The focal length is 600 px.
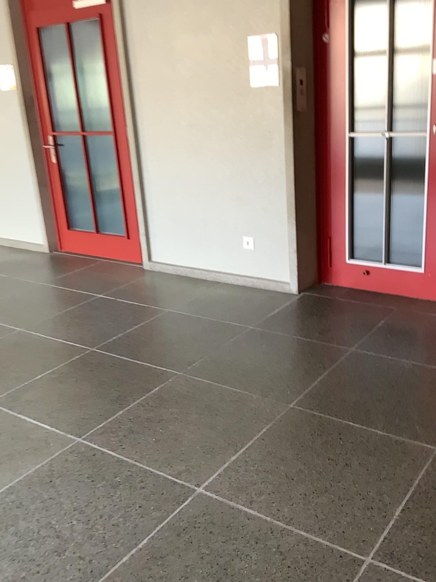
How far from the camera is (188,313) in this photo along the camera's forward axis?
398cm

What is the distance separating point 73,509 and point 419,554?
1.21m

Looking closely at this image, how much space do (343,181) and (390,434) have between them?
6.74 feet

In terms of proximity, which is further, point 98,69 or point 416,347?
point 98,69

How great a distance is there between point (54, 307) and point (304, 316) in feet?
5.78

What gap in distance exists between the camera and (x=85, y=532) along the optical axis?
2110 millimetres

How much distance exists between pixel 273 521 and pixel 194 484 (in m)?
0.36

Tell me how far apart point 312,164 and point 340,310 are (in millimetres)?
1025

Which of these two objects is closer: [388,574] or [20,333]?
[388,574]

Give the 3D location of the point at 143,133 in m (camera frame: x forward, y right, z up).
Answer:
(4.62, -0.57, 1.21)

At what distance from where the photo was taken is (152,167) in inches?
185

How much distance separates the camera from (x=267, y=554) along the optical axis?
6.33 feet

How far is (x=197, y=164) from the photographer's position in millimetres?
4418

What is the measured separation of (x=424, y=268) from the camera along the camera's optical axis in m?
3.84

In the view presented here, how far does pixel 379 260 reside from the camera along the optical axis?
407 cm

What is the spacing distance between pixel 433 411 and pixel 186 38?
9.76 ft

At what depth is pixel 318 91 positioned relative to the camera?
12.8ft

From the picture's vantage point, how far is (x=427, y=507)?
6.82 ft

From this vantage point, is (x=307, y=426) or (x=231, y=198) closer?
(x=307, y=426)

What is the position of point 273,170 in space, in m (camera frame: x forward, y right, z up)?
(4.04, 0.37, 0.82)

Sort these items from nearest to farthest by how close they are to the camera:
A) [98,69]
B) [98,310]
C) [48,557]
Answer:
[48,557] < [98,310] < [98,69]

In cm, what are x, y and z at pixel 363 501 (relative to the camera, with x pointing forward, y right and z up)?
(213, 51, -75)

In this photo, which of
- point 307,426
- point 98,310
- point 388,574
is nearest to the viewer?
point 388,574
